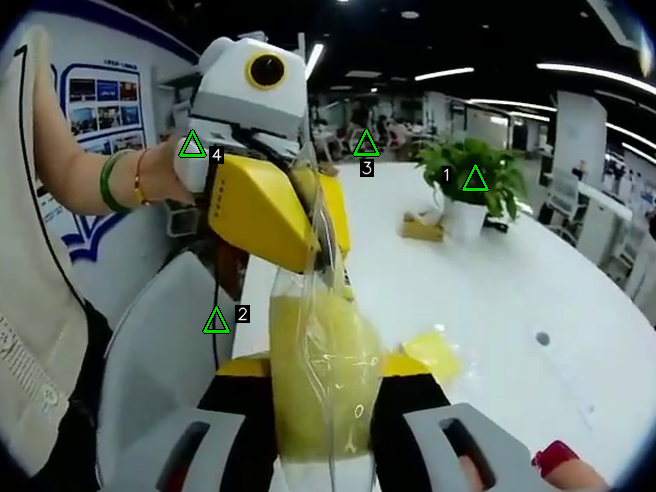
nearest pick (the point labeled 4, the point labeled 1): point labeled 4
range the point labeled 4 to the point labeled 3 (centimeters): 599
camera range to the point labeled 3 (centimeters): 546
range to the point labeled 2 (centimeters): 43
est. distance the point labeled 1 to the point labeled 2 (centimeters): 73
